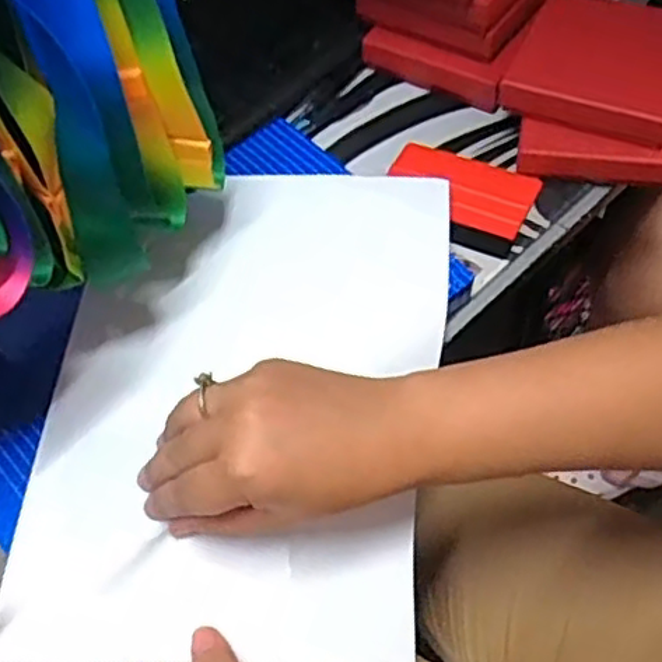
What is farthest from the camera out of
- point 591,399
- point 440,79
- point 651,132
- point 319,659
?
point 440,79

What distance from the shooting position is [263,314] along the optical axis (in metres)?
0.465

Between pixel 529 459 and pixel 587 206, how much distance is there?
232 mm

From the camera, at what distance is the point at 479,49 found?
1.827 ft

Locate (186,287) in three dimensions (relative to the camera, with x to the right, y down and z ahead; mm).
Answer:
(-81, -23, 467)

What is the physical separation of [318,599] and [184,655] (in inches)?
2.86

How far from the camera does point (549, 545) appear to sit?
1.721 ft

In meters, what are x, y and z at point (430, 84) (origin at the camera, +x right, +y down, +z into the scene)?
(0.073, -0.175, 0.587)

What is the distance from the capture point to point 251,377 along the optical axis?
358mm

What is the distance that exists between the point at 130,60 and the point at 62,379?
0.168 meters

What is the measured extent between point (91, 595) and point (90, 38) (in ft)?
0.821

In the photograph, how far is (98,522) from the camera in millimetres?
394

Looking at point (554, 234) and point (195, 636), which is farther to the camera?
point (554, 234)

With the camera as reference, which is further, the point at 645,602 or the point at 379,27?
the point at 379,27

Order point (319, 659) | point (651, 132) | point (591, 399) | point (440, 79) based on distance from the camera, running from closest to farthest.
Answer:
point (591, 399), point (319, 659), point (651, 132), point (440, 79)

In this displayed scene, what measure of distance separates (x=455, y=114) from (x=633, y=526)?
31.9 cm

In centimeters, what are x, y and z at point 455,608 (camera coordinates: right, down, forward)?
(9.2, 20.4, 56.0)

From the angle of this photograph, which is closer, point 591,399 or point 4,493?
point 591,399

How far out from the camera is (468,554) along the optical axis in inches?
21.89

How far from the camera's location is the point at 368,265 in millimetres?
486

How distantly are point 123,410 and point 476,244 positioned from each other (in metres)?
0.237

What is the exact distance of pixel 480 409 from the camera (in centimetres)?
36.0

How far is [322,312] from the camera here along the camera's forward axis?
0.470 m
